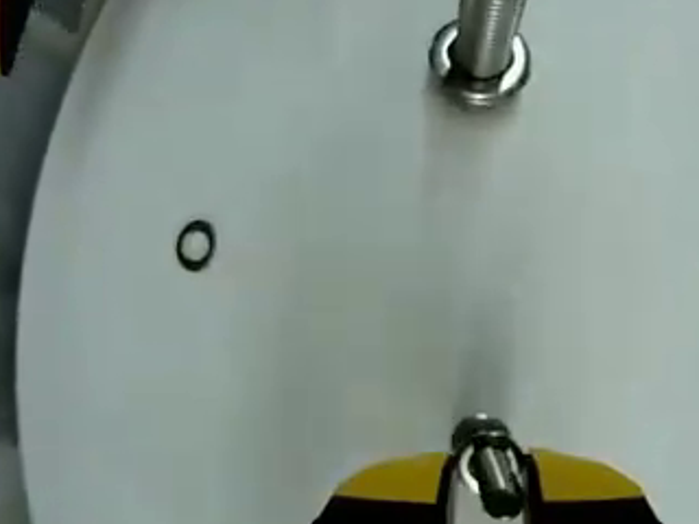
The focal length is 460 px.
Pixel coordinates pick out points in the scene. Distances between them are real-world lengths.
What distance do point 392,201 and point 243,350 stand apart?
7.5cm

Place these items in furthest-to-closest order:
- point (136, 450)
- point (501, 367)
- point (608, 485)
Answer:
point (136, 450) > point (501, 367) > point (608, 485)

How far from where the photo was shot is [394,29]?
0.171 m

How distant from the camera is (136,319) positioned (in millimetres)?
175

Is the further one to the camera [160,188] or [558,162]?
[160,188]

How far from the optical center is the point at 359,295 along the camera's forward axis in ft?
0.521

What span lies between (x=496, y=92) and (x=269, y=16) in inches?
4.25

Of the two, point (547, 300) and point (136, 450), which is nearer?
point (547, 300)

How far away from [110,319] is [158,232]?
43mm

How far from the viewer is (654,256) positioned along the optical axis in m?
0.141

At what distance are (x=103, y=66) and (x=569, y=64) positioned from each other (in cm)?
22.0

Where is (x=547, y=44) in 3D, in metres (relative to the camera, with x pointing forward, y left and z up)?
(0.159, -0.075, 0.089)

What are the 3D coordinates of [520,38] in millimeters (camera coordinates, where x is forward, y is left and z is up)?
(143, -57, 81)

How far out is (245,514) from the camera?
15.7cm

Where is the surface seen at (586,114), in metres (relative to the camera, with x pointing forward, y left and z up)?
(0.153, -0.087, 0.057)

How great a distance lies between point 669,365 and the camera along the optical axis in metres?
0.135

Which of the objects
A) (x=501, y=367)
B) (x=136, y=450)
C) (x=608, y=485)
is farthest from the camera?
(x=136, y=450)

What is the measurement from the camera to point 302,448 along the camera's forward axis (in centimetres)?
15.6

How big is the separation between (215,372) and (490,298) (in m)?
0.103

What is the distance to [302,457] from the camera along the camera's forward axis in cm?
15.6

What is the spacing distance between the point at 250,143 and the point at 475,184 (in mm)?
87

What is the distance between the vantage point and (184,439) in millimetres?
165

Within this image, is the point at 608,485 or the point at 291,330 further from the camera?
the point at 291,330
